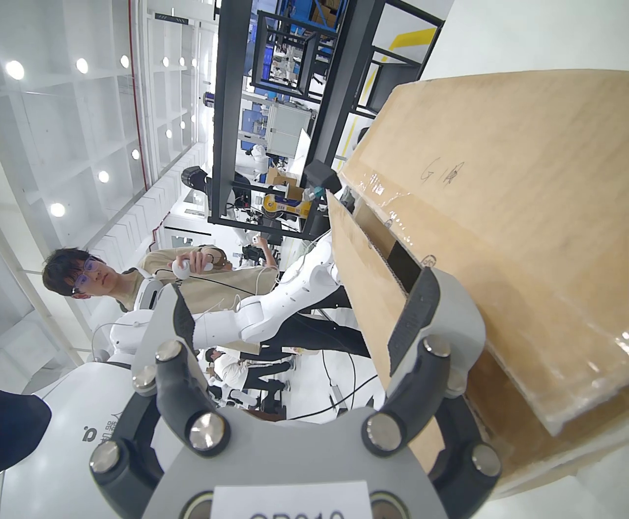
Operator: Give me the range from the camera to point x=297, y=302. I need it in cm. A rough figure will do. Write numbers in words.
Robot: Fifty-three centimetres.
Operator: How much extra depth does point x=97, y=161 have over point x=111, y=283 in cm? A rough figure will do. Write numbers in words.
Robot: Two hundred seventy-six centimetres.
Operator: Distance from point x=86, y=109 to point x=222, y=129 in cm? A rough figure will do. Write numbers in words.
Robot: Four hundred sixty-five centimetres.
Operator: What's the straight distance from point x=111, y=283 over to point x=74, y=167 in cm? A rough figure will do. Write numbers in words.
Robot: Three hundred ninety-six centimetres.
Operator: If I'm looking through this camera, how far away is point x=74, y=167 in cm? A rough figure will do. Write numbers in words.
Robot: Three hundred forty-four centimetres.
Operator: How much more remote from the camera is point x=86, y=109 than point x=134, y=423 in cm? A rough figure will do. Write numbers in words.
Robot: Three hundred thirty-two centimetres.
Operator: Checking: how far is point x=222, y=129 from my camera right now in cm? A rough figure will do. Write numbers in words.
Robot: Sixty-five centimetres.
